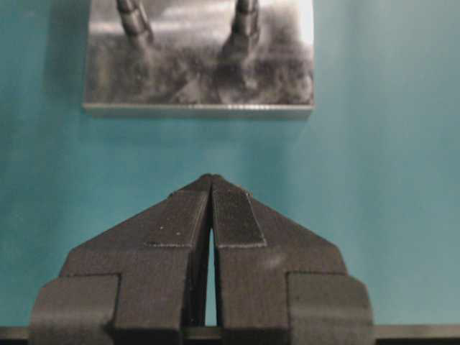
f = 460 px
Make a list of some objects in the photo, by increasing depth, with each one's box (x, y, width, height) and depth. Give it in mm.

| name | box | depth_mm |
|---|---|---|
| metal rod | [232, 0, 27, 37] | 275 |
| metal rod | [117, 0, 35, 39] | 283 |
| silver metal plate | [83, 0, 231, 116] | 303 |

